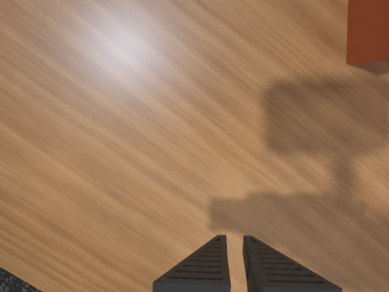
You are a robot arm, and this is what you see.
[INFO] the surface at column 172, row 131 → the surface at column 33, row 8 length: 0.105 meters
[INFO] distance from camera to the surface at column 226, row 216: 0.201 meters
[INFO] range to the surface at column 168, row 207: 0.202 meters
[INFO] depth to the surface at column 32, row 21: 0.184 meters
